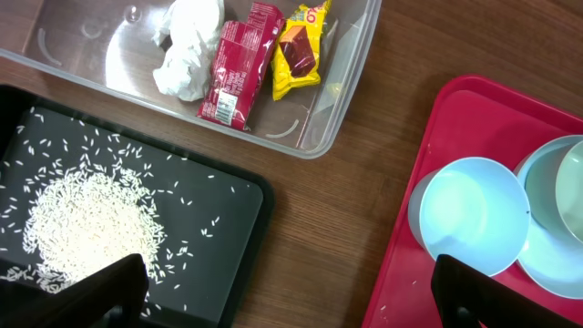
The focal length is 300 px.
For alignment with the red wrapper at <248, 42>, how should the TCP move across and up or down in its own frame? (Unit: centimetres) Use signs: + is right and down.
[-3.9, -5.5]
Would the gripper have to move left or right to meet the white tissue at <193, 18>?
left
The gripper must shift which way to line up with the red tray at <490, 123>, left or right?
right
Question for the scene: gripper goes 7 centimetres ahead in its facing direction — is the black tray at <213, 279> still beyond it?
Yes
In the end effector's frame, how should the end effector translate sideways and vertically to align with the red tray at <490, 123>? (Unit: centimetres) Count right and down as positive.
[23.2, 3.5]
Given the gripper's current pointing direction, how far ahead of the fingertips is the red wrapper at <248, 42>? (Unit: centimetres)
21.2
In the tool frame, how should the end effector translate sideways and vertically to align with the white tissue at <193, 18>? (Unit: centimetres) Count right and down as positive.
[-8.8, -7.4]
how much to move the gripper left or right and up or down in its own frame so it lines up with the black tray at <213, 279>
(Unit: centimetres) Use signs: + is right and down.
[-7.9, 16.3]
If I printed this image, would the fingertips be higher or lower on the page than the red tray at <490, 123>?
Lower
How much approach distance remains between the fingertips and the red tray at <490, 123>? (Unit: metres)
0.259
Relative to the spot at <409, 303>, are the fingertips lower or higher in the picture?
Higher
